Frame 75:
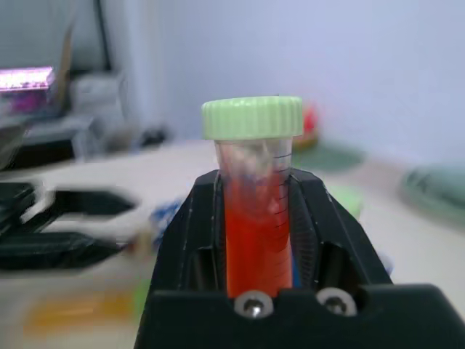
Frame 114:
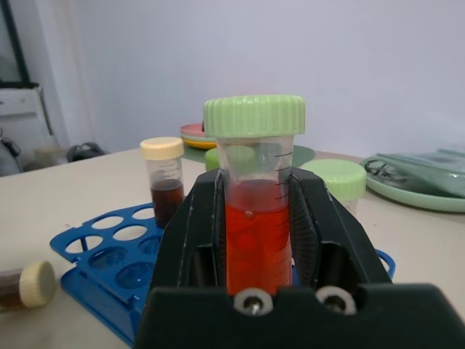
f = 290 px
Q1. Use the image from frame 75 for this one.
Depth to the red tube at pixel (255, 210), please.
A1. 4 inches.

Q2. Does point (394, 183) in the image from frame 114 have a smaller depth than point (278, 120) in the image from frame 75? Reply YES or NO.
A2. NO.

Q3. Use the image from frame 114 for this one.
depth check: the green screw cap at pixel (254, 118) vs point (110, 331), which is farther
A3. Point (110, 331).

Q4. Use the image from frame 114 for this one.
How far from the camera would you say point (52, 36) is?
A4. 48 inches.

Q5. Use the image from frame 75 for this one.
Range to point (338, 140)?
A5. 27 inches.

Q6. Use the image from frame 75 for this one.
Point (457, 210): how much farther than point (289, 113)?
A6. 12 inches.

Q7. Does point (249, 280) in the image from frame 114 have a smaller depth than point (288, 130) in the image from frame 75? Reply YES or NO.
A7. NO.

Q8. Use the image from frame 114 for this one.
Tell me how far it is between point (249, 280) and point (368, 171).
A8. 16 inches.

